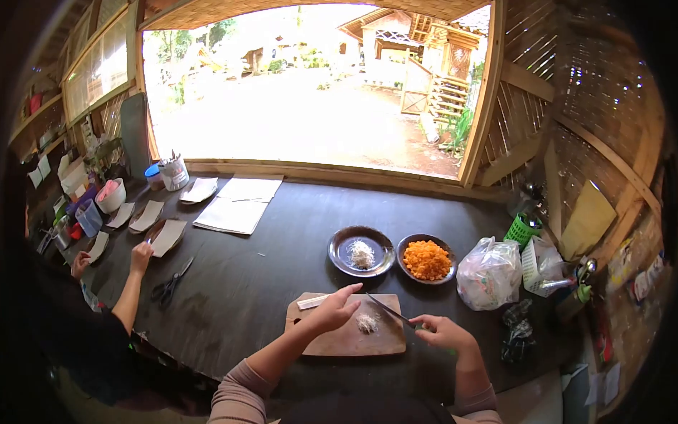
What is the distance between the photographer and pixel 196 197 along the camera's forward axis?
76.6cm

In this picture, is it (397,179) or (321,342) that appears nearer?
(321,342)

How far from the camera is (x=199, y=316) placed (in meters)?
0.432

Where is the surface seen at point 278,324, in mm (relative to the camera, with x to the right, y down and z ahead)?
(-139, 259, 451)

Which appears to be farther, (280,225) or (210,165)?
(210,165)

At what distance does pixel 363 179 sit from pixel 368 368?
71.3 cm

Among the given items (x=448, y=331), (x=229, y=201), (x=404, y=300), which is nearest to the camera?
(x=448, y=331)

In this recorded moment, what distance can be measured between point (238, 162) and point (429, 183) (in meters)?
0.864

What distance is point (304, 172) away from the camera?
3.014 feet

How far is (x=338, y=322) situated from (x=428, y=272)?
1.014 ft

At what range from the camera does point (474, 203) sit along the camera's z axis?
86.9 cm

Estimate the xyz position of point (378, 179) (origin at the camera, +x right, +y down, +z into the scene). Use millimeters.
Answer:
(163, -137, 910)

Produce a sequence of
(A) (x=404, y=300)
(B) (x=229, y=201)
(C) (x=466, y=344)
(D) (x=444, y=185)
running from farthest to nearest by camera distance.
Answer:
1. (D) (x=444, y=185)
2. (B) (x=229, y=201)
3. (A) (x=404, y=300)
4. (C) (x=466, y=344)

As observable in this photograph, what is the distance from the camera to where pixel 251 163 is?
3.056 ft

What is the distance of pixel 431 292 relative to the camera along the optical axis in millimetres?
541

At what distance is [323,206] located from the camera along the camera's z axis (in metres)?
0.798

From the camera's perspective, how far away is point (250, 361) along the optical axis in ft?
0.992

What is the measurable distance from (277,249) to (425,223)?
0.502 metres

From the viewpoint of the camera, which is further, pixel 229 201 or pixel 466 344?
pixel 229 201

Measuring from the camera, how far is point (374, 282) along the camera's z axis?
1.826 feet

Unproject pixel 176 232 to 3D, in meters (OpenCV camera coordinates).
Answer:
(-0.568, 0.072, 0.618)

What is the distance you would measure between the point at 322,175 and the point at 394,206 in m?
0.322

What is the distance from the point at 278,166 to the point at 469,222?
0.831 metres
